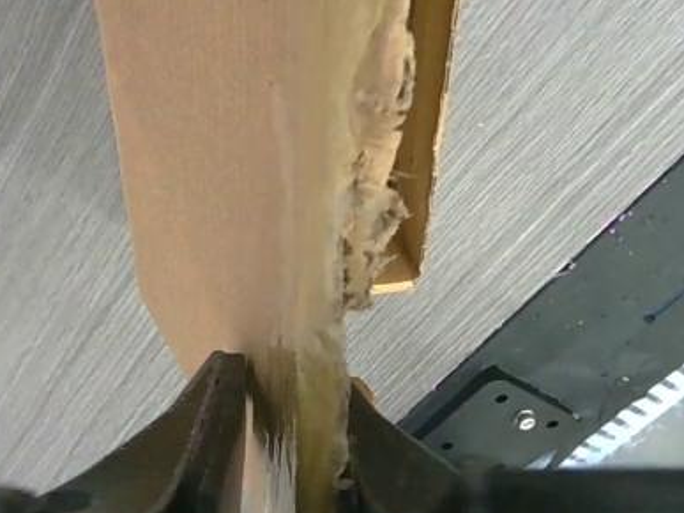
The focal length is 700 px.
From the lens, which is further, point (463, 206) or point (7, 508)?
point (463, 206)

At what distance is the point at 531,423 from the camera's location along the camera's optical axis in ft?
1.177

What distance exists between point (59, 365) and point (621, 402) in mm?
286

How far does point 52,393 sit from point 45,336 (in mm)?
34

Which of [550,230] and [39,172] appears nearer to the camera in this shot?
[39,172]

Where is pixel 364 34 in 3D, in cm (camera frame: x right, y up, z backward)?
(0.2, 2.3, -7.4)

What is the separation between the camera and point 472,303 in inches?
12.65

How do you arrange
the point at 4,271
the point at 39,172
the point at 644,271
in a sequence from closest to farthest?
1. the point at 39,172
2. the point at 4,271
3. the point at 644,271

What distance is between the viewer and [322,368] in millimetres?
90

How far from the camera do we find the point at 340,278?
0.281ft

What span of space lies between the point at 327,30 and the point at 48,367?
0.268 m

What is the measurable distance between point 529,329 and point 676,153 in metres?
0.100

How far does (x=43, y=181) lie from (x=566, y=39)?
0.643ft

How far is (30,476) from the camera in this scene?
337mm

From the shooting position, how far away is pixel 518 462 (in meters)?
0.381

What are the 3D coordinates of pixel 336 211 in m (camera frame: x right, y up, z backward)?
(-0.001, 0.005, -0.082)

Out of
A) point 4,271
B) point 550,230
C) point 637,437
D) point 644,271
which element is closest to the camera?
point 4,271

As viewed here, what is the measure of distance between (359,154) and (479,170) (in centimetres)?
20.9

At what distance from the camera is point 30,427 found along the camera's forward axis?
31.7 cm

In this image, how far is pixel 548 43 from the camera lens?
0.255 metres

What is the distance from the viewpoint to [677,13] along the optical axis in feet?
0.846

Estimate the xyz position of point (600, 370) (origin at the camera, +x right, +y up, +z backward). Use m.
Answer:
(0.130, -0.058, -0.359)

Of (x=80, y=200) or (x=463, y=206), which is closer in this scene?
(x=80, y=200)
